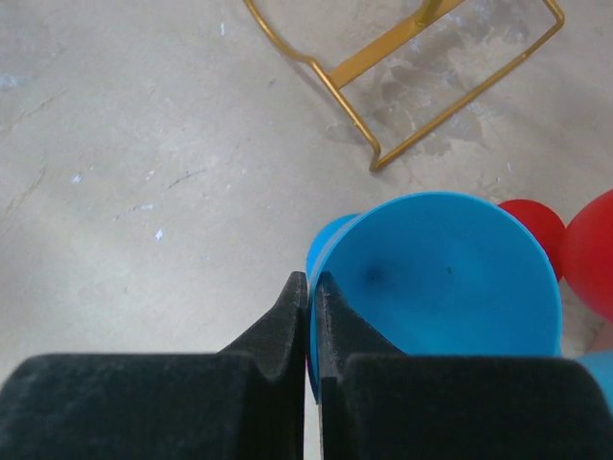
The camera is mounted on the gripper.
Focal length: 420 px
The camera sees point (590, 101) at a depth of 30.9 cm.
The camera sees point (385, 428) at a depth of 3.1 cm.
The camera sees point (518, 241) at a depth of 13.0 cm.
